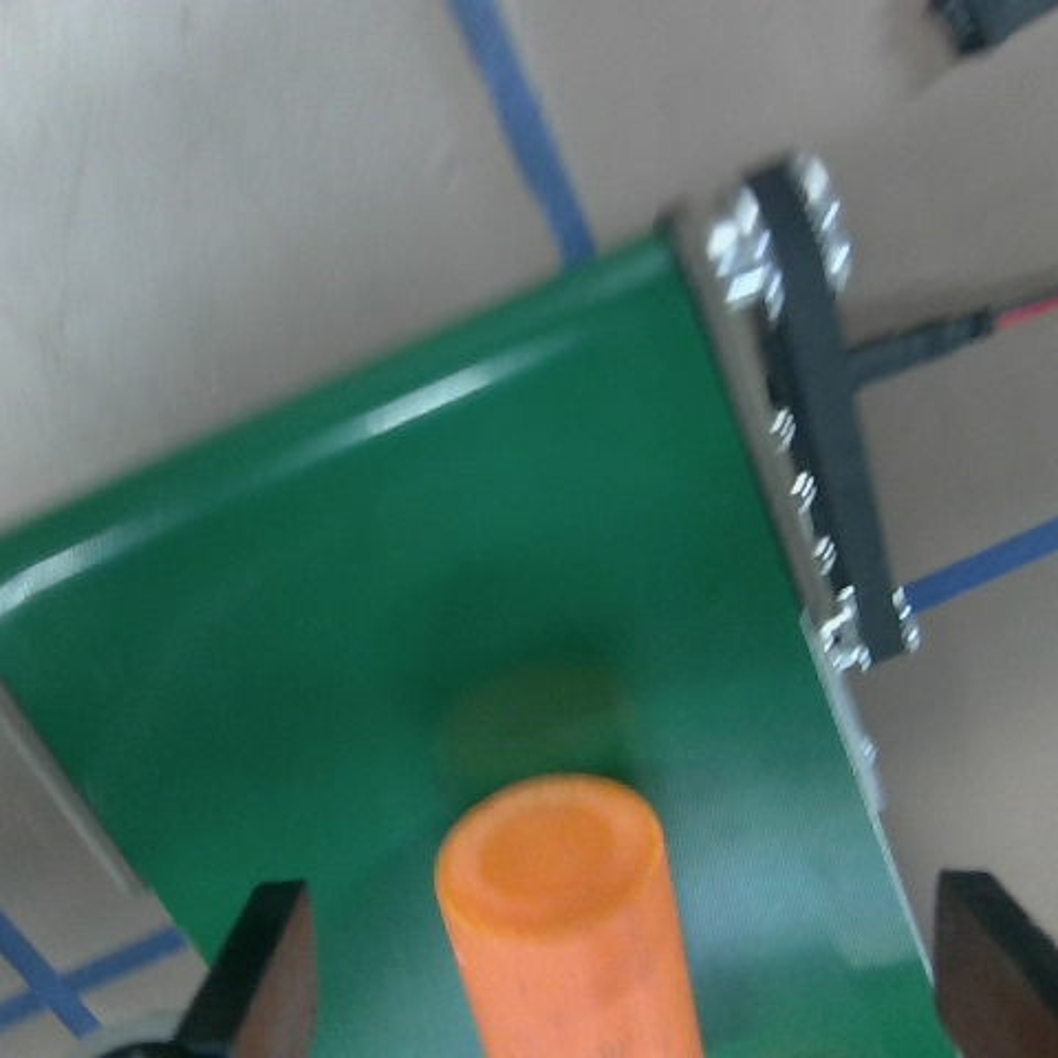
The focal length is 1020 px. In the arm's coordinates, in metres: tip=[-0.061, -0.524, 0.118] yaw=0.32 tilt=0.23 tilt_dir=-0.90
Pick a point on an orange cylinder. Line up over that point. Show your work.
Orange cylinder: at (556, 898)
Spot straight below the gripper: (575, 727)
Offset right in the picture ≈ -0.008 m
Offset up in the picture ≈ -0.021 m
Picture right, in the arm's axes = (cos(yaw), sin(yaw)) = (cos(0.32), sin(0.32)) = (0.949, 0.315)
Picture up, in the arm's axes = (-sin(yaw), cos(yaw)) = (-0.315, 0.949)
Move = offset right × picture right + offset up × picture up = -0.008 × (0.949, 0.315) + (-0.021) × (-0.315, 0.949) = (-0.001, -0.022) m
Target = tip + move = (-0.061, -0.524) + (-0.001, -0.022) = (-0.062, -0.546) m
Distance to move = √((-0.001)² + (-0.022)²) = 0.022 m
Lined up to begin with (within 0.02 m)? 0.022 ≥ 0.02, so no
